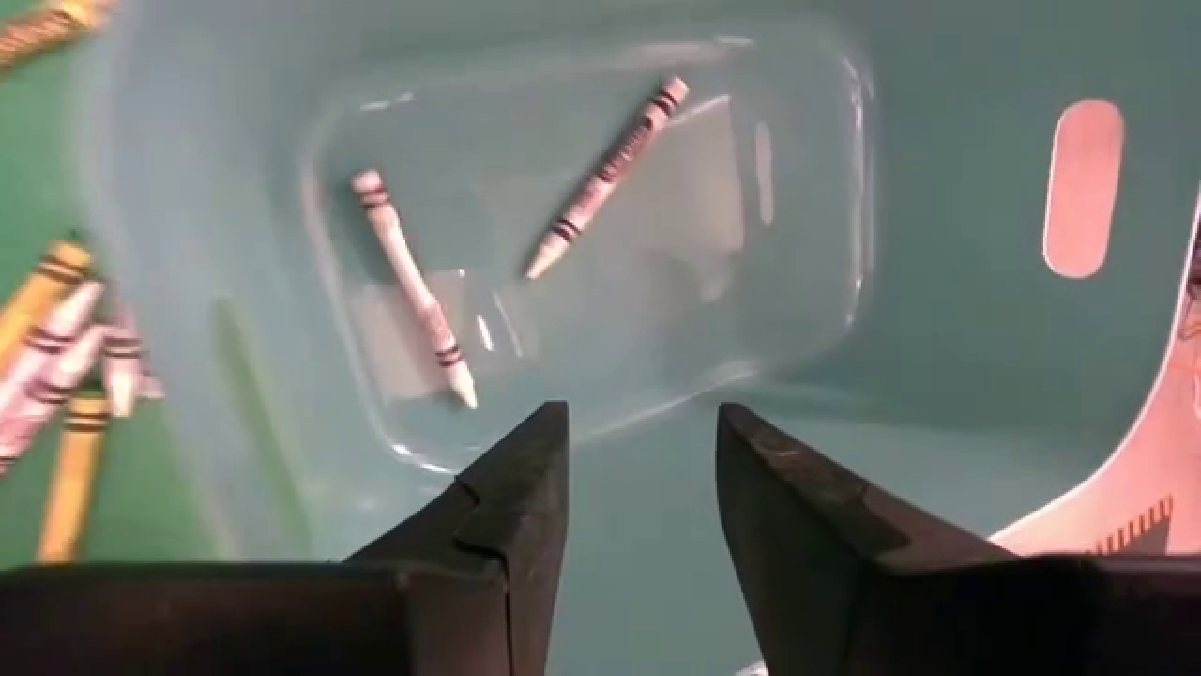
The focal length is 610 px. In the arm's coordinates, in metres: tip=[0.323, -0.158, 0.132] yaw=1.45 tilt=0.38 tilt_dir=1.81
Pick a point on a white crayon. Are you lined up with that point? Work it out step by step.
White crayon: pixel (368, 181)
Spot straight below the gripper: (502, 307)
Offset right in the image ~ -0.045 m
Offset up in the image ~ 0.046 m
Image right, in the arm's axes = (cos(yaw), sin(yaw)) = (cos(1.45), sin(1.45)) = (0.121, 0.993)
Image up, in the arm's axes = (-sin(yaw), cos(yaw)) = (-0.993, 0.121)
Move = offset right * image right + offset up * image up = -0.045 * (0.121, 0.993) + 0.046 * (-0.993, 0.121) = (-0.051, -0.039) m
New position = tip + move = (0.323, -0.158) + (-0.051, -0.039) = (0.272, -0.197) m
Distance to move = sqrt((-0.051)**2 + (-0.039)**2) = 0.064 m
Lined up (within 0.02 m)? 0.064 >= 0.02, so no
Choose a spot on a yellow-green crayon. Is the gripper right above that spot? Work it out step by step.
Yellow-green crayon: pixel (85, 423)
Spot straight below the gripper: (502, 307)
Offset right in the image ~ -0.133 m
Offset up in the image ~ -0.026 m
Image right, in the arm's axes = (cos(yaw), sin(yaw)) = (cos(1.45), sin(1.45)) = (0.121, 0.993)
Image up, in the arm's axes = (-sin(yaw), cos(yaw)) = (-0.993, 0.121)
Move = offset right * image right + offset up * image up = -0.133 * (0.121, 0.993) + (-0.026) * (-0.993, 0.121) = (0.010, -0.135) m
New position = tip + move = (0.323, -0.158) + (0.010, -0.135) = (0.333, -0.293) m
Distance to move = sqrt(0.010**2 + (-0.135)**2) = 0.135 m
Lined up (within 0.02 m)? 0.135 >= 0.02, so no
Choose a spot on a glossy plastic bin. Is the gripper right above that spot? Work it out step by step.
Glossy plastic bin: pixel (807, 278)
Spot straight below the gripper: (502, 307)
Offset right in the image ~ 0.146 m
Offset up in the image ~ 0.003 m
Image right, in the arm's axes = (cos(yaw), sin(yaw)) = (cos(1.45), sin(1.45)) = (0.121, 0.993)
Image up, in the arm's axes = (-sin(yaw), cos(yaw)) = (-0.993, 0.121)
Move = offset right * image right + offset up * image up = 0.146 * (0.121, 0.993) + 0.003 * (-0.993, 0.121) = (0.015, 0.145) m
New position = tip + move = (0.323, -0.158) + (0.015, 0.145) = (0.338, -0.013) m
Distance to move = sqrt(0.015**2 + 0.145**2) = 0.146 m
Lined up (within 0.02 m)? 0.146 >= 0.02, so no
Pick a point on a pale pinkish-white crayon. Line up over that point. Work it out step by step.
Pale pinkish-white crayon: pixel (57, 331)
Spot straight below the gripper: (502, 307)
Offset right in the image ~ -0.134 m
Offset up in the image ~ 0.003 m
Image right, in the arm's axes = (cos(yaw), sin(yaw)) = (cos(1.45), sin(1.45)) = (0.121, 0.993)
Image up, in the arm's axes = (-sin(yaw), cos(yaw)) = (-0.993, 0.121)
Move = offset right * image right + offset up * image up = -0.134 * (0.121, 0.993) + 0.003 * (-0.993, 0.121) = (-0.019, -0.133) m
New position = tip + move = (0.323, -0.158) + (-0.019, -0.133) = (0.304, -0.291) m
Distance to move = sqrt((-0.019)**2 + (-0.133)**2) = 0.134 m
Lined up before the move (within 0.02 m)? 0.134 >= 0.02, so no
